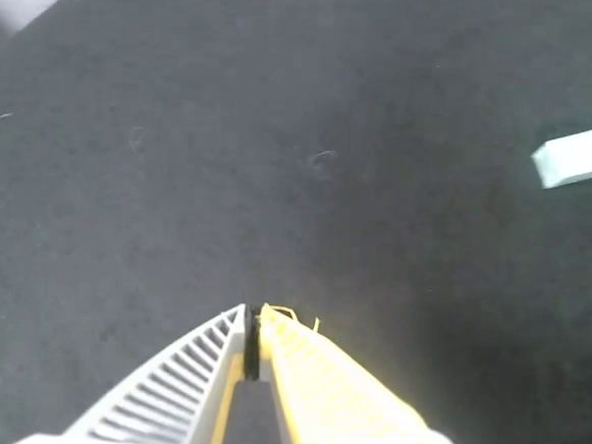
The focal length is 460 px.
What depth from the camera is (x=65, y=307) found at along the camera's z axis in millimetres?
219

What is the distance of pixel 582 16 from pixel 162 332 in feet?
0.758

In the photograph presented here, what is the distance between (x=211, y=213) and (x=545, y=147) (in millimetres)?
144

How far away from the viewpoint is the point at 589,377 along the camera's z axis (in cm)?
18.5

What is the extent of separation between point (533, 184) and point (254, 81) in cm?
12.9

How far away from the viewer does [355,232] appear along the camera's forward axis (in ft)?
0.655

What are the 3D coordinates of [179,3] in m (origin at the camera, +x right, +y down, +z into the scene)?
(-0.059, -0.112, 0.233)

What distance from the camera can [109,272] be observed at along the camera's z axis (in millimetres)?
218

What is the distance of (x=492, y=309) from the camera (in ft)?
0.620

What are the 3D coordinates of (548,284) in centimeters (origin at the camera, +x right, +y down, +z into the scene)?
(9.9, 2.4, 18.8)

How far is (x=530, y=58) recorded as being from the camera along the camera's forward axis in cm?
20.4

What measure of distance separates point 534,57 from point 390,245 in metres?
0.103

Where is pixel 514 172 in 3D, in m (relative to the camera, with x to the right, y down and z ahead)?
(0.089, -0.020, 0.195)

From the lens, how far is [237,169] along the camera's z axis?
21.1 cm

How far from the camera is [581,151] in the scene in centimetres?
19.2

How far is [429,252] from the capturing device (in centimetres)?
19.5

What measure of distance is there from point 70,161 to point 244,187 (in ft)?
0.309

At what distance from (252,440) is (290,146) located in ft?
0.412
